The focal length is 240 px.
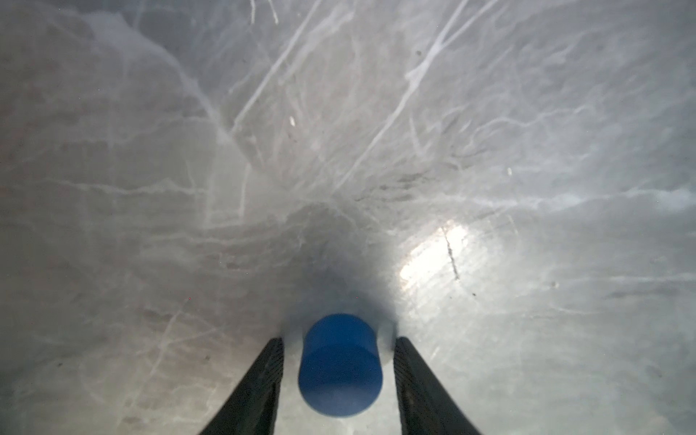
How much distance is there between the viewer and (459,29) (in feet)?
0.251

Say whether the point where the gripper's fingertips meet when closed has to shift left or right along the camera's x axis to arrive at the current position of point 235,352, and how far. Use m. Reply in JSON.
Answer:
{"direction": "left", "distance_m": 0.041}

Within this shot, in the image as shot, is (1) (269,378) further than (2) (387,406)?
No

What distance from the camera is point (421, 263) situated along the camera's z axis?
0.092 m

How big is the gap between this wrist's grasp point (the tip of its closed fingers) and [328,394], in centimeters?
1.3

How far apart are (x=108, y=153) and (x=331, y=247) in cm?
8.2

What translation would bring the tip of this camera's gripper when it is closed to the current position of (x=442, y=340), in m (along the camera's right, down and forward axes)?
(0.043, -0.002, 0.005)

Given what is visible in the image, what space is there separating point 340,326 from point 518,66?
0.334 feet

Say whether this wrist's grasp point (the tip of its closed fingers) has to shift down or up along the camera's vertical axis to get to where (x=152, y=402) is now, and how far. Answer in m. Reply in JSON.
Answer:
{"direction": "down", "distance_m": 0.025}

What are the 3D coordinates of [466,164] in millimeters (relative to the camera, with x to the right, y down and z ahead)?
(44, -16, 85)

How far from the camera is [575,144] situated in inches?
3.31

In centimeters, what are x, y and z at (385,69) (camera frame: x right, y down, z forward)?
(1.5, -4.3, 7.9)

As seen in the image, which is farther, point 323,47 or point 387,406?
point 387,406

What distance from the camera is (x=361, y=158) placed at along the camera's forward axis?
0.084 metres

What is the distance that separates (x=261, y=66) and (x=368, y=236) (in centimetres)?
6.4

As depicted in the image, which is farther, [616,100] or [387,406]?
[387,406]

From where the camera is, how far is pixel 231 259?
0.091 m

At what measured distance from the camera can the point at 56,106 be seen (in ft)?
0.262

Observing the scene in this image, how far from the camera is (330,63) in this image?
0.078 metres

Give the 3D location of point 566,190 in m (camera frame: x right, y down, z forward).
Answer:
(0.082, -0.008, 0.087)

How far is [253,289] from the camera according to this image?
9.4 centimetres

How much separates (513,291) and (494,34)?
8.6cm

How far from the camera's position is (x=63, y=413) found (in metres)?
0.105

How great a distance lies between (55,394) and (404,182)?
165 millimetres

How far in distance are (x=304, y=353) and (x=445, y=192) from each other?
0.243 feet
